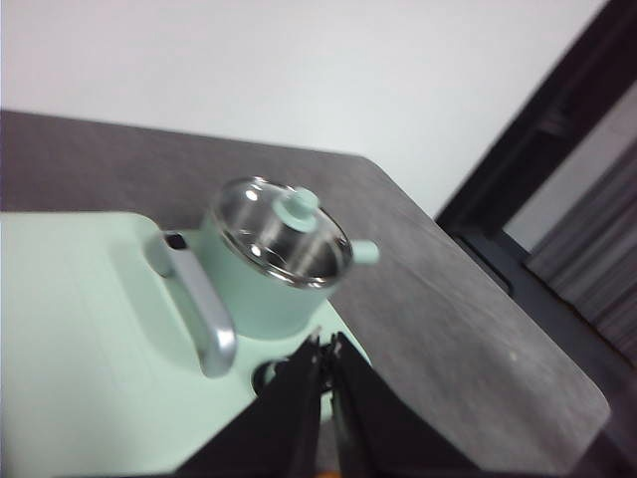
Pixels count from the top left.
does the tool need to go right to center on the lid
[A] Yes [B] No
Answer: B
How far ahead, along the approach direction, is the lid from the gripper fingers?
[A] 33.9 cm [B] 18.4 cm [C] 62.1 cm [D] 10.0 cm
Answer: A
